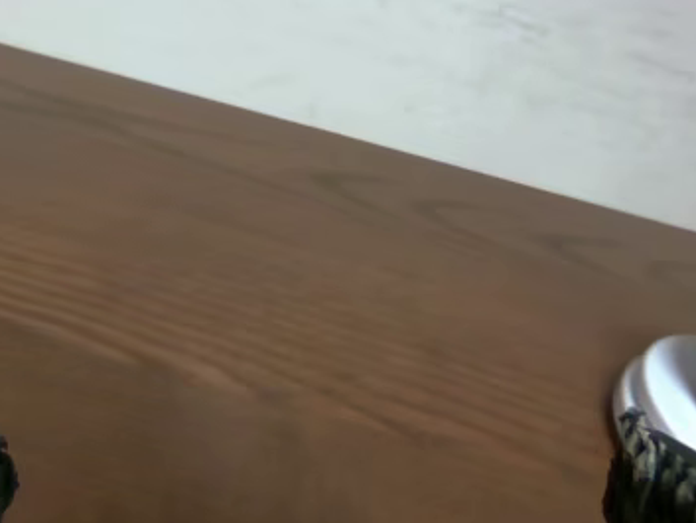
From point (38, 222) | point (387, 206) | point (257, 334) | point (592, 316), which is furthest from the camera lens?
point (387, 206)

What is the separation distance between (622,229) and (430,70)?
229mm

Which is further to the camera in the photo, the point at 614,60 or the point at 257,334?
the point at 614,60

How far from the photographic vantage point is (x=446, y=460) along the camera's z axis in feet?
1.05

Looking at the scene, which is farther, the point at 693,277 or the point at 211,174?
the point at 693,277

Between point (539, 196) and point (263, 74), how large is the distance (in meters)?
0.28

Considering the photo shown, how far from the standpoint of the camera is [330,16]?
56.1 centimetres

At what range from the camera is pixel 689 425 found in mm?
334

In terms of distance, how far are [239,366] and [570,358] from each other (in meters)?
0.21

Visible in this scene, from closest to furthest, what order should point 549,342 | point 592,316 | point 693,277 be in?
point 549,342, point 592,316, point 693,277

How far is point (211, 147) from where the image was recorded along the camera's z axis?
20.74 inches

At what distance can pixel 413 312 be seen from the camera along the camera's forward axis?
1.353 feet

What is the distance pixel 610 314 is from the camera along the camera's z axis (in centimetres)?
47.3

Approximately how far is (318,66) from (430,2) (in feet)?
0.37

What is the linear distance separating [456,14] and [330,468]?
0.41 metres

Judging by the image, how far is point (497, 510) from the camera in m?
0.31

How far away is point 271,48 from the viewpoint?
0.58m

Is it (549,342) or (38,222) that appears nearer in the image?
(38,222)

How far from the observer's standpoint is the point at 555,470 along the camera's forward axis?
33.6 centimetres

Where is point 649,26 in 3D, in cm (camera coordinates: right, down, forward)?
(25.6, -20.0, 55.0)

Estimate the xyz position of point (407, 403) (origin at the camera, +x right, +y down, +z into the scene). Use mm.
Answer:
(31, 75, 347)

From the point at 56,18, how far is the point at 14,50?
5.2 cm

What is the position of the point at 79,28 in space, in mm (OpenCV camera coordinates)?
(-253, -219, 580)
